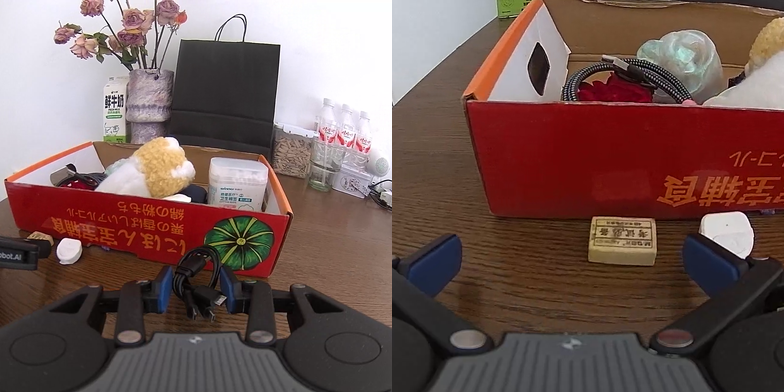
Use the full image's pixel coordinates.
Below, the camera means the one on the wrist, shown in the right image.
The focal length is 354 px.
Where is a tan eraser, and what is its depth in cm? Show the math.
Pixel: (623, 247)
Opposite edges: (588, 240), (656, 242)
Span in the image = sqrt((656 - 588)^2 + (242 - 240)^2) = 68 px
Real span ≈ 3.1 cm
Depth = focal length * real span / span in the image = 354 * 3.1 / 68 = 16.1 cm
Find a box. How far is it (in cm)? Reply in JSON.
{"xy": [671, 164], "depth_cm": 15.2}
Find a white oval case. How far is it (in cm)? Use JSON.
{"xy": [727, 233], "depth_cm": 15.3}
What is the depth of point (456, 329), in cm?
6.2
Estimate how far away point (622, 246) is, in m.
0.153
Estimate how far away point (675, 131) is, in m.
0.141
